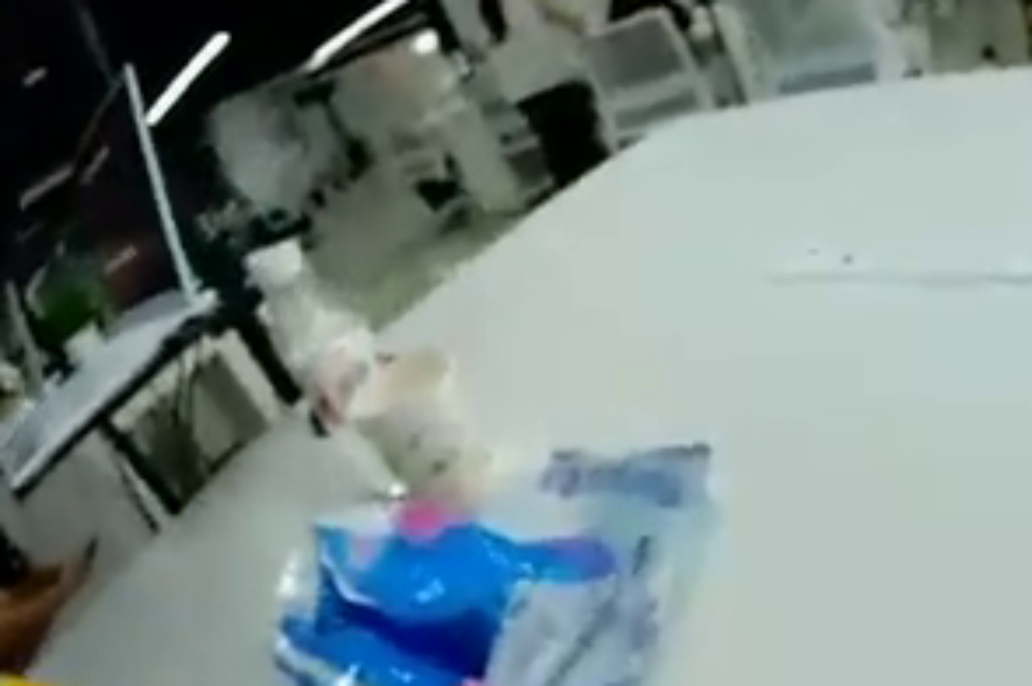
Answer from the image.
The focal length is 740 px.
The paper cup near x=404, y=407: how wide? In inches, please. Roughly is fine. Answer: 2 inches.
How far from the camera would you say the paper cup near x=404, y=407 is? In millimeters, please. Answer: 386 millimeters.
